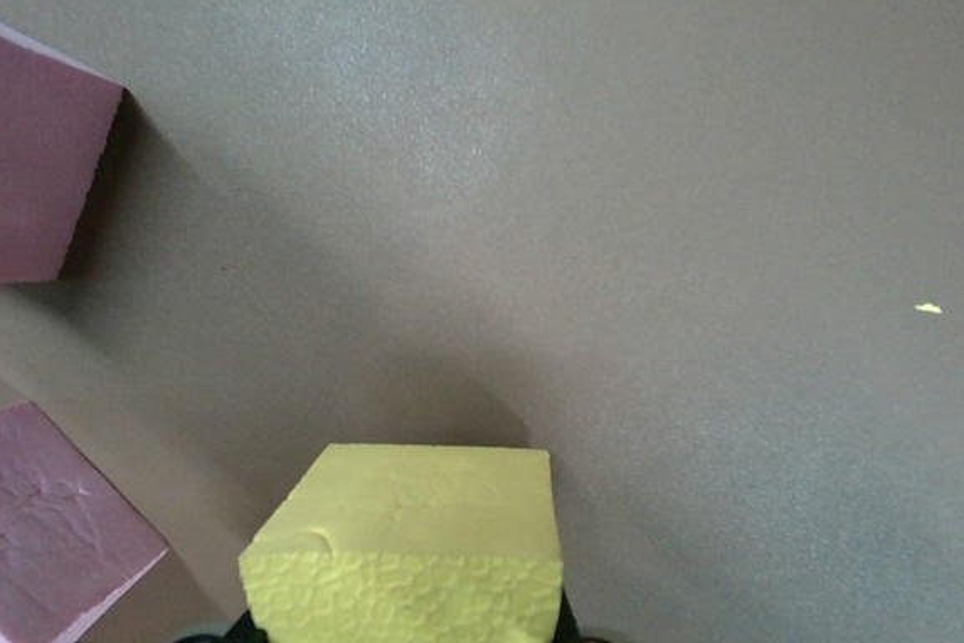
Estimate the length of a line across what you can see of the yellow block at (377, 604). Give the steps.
True size ≈ 5.7 cm
Opposite edges: (249, 604), (557, 604)
Size in the image = 557 − 249 = 308 px
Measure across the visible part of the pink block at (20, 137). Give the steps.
True size ≈ 6.2 cm
Opposite edges: (20, 36), (20, 280)
Size in the image = 280 − 36 = 244 px
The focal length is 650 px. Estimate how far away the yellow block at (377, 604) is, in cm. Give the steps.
Depth = focal length × true size ÷ size in the image = 650 × 5.7 ÷ 308 = 12.0 cm
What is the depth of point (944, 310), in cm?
16.7
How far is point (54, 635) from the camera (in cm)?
15.3
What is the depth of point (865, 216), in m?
0.165
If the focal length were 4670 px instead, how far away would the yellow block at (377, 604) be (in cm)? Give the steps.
Depth = focal length × true size ÷ size in the image = 4670 × 5.7 ÷ 308 = 86.4 cm
